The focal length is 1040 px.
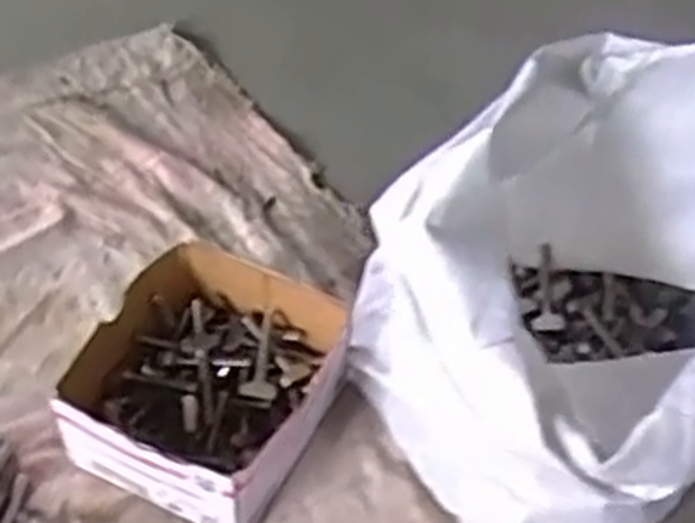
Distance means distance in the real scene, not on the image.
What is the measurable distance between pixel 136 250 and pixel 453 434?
0.307 meters

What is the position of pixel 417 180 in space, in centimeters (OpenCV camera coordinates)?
(3.7, -4.3, 55.2)

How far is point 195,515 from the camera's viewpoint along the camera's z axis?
2.179ft

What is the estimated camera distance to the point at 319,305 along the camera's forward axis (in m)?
0.703

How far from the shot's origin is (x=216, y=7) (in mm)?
1758

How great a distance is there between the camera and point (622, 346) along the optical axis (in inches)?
26.73

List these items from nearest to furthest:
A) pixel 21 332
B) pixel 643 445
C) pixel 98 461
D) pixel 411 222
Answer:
pixel 643 445
pixel 411 222
pixel 98 461
pixel 21 332

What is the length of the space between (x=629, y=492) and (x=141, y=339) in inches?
13.83

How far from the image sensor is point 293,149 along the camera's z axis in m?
0.880

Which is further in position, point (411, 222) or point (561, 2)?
point (561, 2)

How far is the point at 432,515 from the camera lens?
2.207ft

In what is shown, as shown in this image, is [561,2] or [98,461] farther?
[561,2]

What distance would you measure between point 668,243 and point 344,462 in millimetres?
254

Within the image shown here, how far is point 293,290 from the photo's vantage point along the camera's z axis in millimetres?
708

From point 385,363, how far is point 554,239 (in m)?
0.140

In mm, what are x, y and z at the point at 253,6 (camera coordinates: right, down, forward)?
(-156, -425, 1740)

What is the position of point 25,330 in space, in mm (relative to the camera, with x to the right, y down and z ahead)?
(-231, 49, 769)

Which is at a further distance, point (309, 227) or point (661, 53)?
point (309, 227)

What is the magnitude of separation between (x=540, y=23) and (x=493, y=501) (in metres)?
1.043

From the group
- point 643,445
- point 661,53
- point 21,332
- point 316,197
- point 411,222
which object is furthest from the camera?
point 316,197

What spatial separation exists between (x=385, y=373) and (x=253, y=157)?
0.926 feet

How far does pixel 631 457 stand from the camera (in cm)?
47.4

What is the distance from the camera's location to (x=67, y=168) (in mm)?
875
